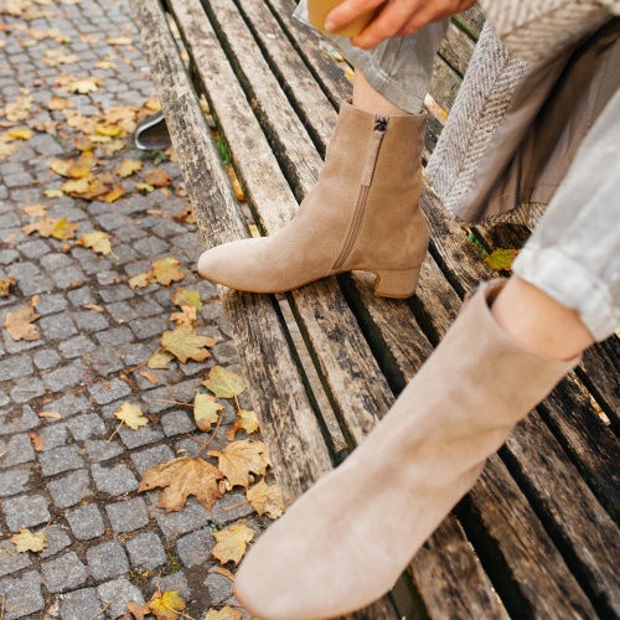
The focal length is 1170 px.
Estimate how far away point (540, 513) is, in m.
1.052
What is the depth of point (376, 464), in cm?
98.4
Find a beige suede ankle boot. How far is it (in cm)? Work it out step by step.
Position in the image: (345, 216)
Endpoints: (246, 290), (424, 127)
Apparent span = √((424 − 246)² + (290 − 127)²) = 241 px
Real span ≈ 25.5 cm
Depth = focal length × real span / apparent span = 1170 × 25.5 / 241 = 123.8 cm
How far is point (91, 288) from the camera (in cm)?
181.8
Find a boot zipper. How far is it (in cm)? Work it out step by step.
Position in the image: (363, 189)
Endpoints: (339, 268), (383, 117)
Apparent span = √((383 − 339)² + (268 − 117)²) = 157 px
Real span ≈ 15.9 cm
Depth = focal length × real span / apparent span = 1170 × 15.9 / 157 = 118.5 cm
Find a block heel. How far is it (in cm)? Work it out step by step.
Position in the image: (397, 283)
Endpoints: (375, 289), (417, 278)
Apparent span = √((417 − 375)² + (289 − 278)²) = 43 px
Real span ≈ 4.7 cm
Depth = focal length × real span / apparent span = 1170 × 4.7 / 43 = 127.9 cm
